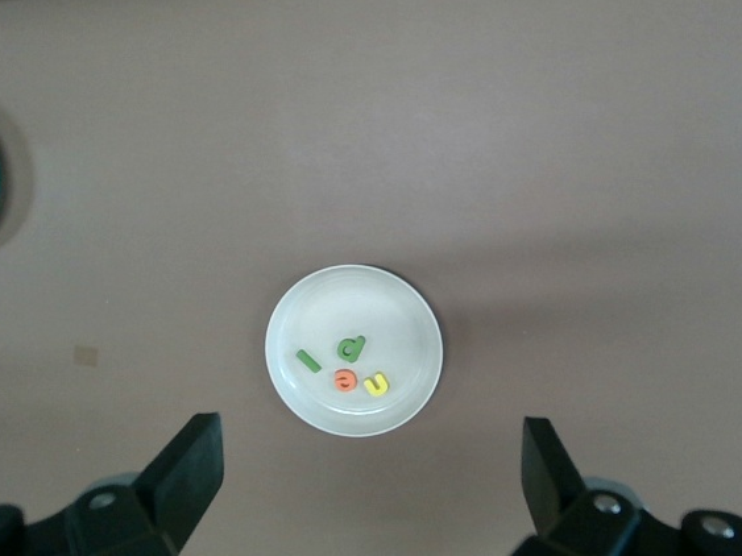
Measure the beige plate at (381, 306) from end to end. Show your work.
Actual span ≈ 20.1 cm
Edges: (265, 351), (443, 351)
Apparent span = 443 − 265 = 178 px
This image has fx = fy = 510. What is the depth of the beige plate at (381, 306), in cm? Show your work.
Depth = focal length × actual span ÷ apparent span = 510 × 20.1 ÷ 178 = 57.6 cm
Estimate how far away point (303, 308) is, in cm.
58.7
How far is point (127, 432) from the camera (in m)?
0.623
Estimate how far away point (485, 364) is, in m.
0.583
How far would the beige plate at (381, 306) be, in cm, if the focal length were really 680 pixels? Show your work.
Depth = focal length × actual span ÷ apparent span = 680 × 20.1 ÷ 178 = 76.8 cm
